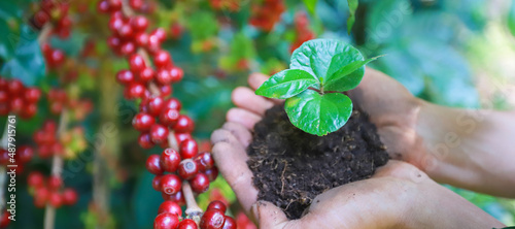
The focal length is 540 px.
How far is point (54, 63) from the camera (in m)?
0.545
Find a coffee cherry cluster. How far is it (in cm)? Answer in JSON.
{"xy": [181, 170], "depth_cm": 38.6}
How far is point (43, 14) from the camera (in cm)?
48.4
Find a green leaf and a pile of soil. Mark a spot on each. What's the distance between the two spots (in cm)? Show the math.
Green leaf: at (321, 56), depth ≈ 37.9 cm
Pile of soil: at (310, 159), depth ≈ 40.2 cm
Offset in the image plane ≈ 7.5 cm
Depth offset = 40.2 − 37.9 = 2.3 cm
Straight-line distance = √(offset in the image plane² + depth offset²) = √(7.5² + 2.3²) = 7.8 cm
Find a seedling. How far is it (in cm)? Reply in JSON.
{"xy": [318, 85], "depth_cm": 38.1}
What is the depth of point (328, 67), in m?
0.377
